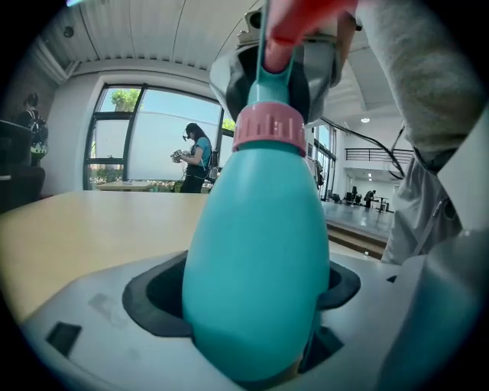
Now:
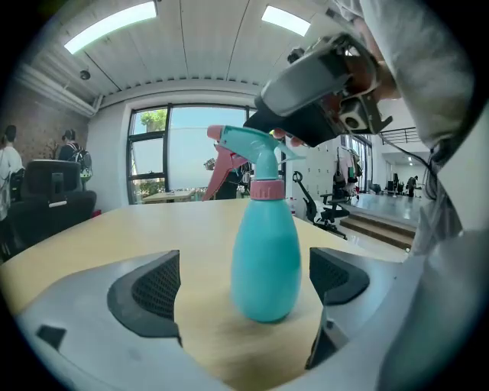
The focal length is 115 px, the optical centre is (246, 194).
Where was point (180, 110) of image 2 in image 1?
[154, 93]
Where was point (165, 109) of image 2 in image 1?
[139, 89]
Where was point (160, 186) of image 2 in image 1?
[119, 175]
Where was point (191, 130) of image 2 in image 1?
[161, 117]
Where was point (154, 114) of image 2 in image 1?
[127, 93]
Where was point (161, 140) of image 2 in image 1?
[127, 122]
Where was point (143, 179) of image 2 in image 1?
[101, 163]
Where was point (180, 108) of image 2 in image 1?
[155, 91]
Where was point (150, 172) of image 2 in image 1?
[109, 156]
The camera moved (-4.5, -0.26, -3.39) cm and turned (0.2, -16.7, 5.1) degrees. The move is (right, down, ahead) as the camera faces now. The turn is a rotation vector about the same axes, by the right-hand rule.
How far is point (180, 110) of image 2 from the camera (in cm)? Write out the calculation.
Same point in image 1: (154, 93)
Lens distortion: too large to triangulate
Estimated depth ≈ 192.4 cm
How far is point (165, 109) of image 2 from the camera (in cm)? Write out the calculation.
Same point in image 1: (139, 89)
Lens distortion: too large to triangulate
Estimated depth ≈ 180.2 cm
